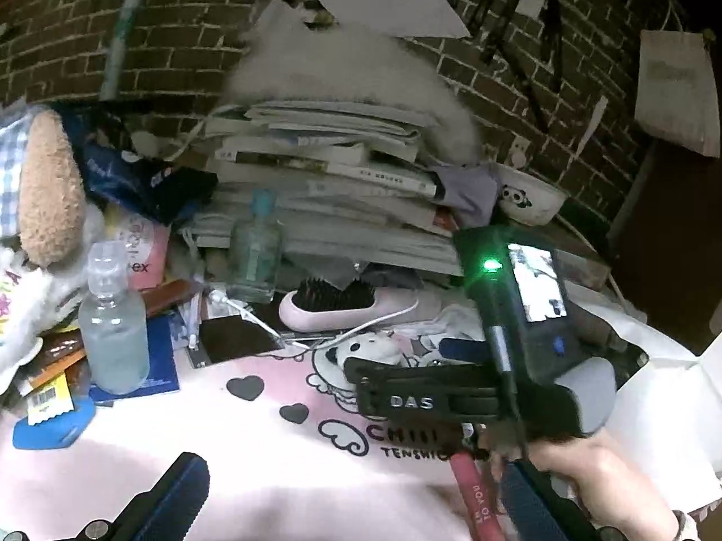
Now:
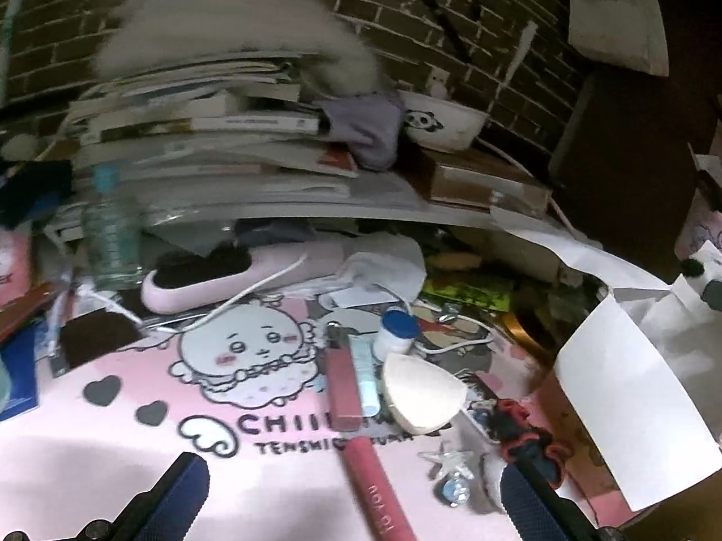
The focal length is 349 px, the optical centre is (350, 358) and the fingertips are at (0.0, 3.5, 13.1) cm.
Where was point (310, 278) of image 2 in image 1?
[415, 321]
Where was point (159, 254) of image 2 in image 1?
[302, 279]
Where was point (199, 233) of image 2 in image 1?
[330, 267]
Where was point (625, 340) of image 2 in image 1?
[658, 398]
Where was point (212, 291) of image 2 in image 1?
[341, 319]
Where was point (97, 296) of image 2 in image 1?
[231, 303]
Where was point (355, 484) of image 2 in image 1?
[458, 486]
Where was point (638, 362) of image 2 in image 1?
[665, 415]
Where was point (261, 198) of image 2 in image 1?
[386, 247]
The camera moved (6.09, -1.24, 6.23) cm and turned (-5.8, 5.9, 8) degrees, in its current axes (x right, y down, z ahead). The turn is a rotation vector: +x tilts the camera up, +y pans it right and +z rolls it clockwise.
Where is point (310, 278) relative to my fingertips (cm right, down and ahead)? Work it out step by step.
In image 1: (415, 321)
Lens distortion: small
Corrected for the turn = (415, 321) rotated by (5.8, -5.9, -8) degrees = (371, 279)
Disparity in x = 371 - 310 = 61 px
Pixels from centre = 371 - 350 = 21 px
Depth = (focal length × move right - pixels from centre × move ahead) / disparity = (349 × 6.09 - 21 × 6.23) / 61 = (2125.41 - 130.83) / 61 = 1994.58 / 61 = 32.7 cm
Right of the camera ≈ -3.9 cm
Down from the camera ≈ -7.7 cm
Offset = (right, down, depth) - fingertips = (-3.9, -7.7, 32.7) - (0.0, 3.5, 13.1) = (-3.9, -11.2, 19.6) cm
Between the fingers? no
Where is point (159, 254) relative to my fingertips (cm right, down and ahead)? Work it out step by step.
In image 1: (302, 279)
Lens distortion: too large to triangulate
Estimated depth ≈ 24.0 cm
Right of the camera ≈ -15.3 cm
Down from the camera ≈ -8.3 cm
Offset = (right, down, depth) - fingertips = (-15.3, -8.3, 24.0) - (0.0, 3.5, 13.1) = (-15.3, -11.8, 10.9) cm
Between the fingers? no
